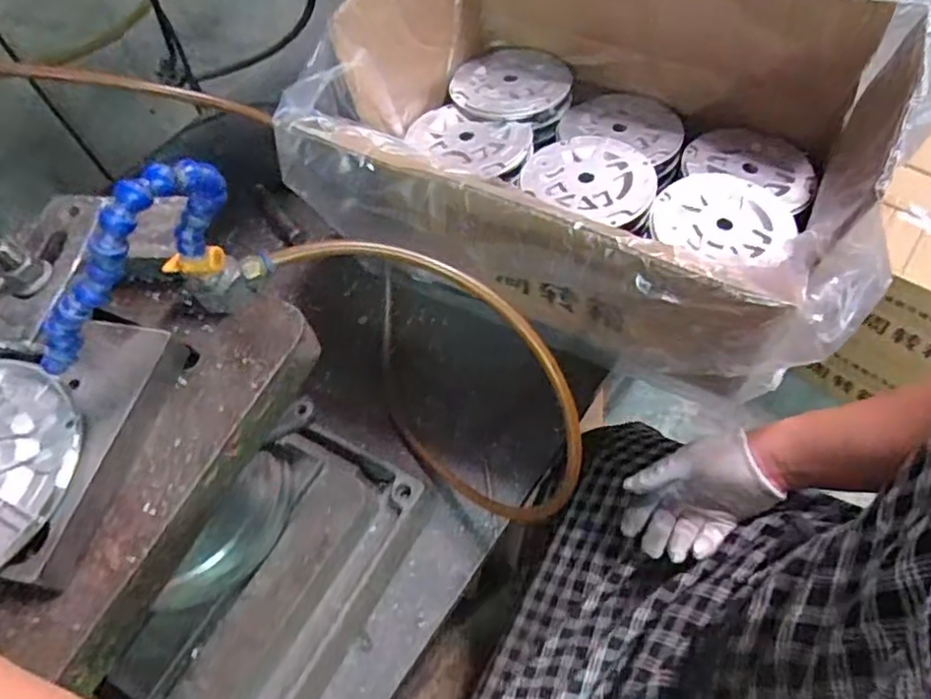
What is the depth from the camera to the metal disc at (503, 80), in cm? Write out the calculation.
Opposite edges: (449, 81), (572, 86)
True size parallel to the image plane ≈ 14.3 cm
Apparent size = √((572 − 449)² + (86 − 81)²) = 123 px
Focal length ≈ 660 px
Distance from the camera = focal length × true size ÷ apparent size = 660 × 14.3 ÷ 123 = 76.7 cm
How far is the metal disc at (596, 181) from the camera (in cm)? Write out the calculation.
Opposite edges: (532, 155), (653, 201)
True size parallel to the image plane ≈ 13.4 cm
Apparent size = √((653 − 532)² + (201 − 155)²) = 129 px
Distance from the camera = focal length × true size ÷ apparent size = 660 × 13.4 ÷ 129 = 68.6 cm
